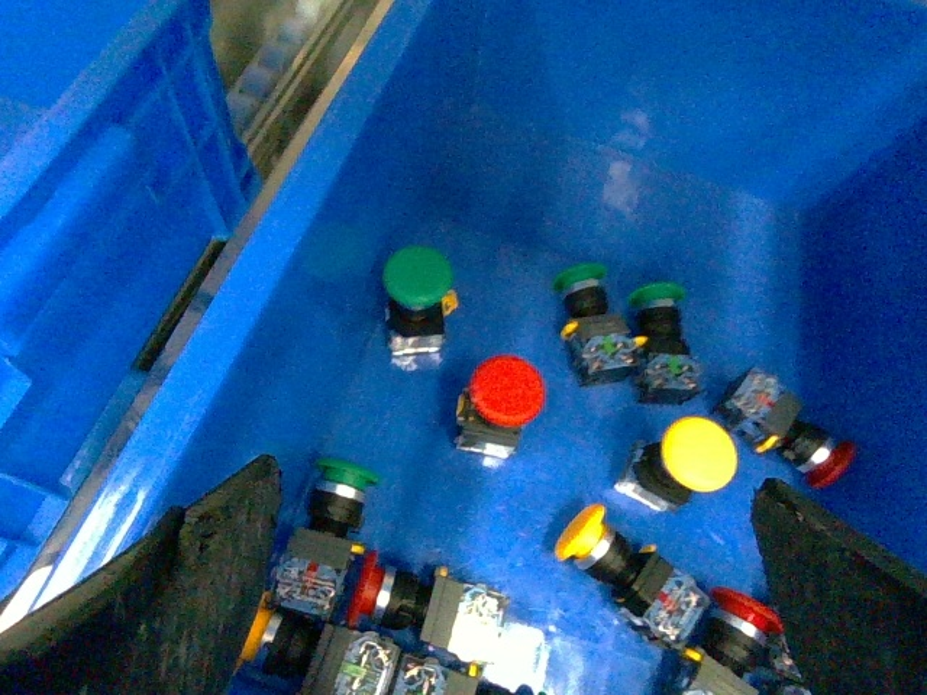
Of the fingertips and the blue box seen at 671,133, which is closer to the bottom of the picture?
the fingertips

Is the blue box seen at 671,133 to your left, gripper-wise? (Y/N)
N

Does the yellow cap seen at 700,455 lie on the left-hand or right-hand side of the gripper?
right

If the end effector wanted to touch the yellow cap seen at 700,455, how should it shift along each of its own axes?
right: 11.1 cm, down: 11.8 cm, forward: 14.7 cm

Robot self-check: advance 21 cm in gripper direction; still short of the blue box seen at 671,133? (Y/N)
Y

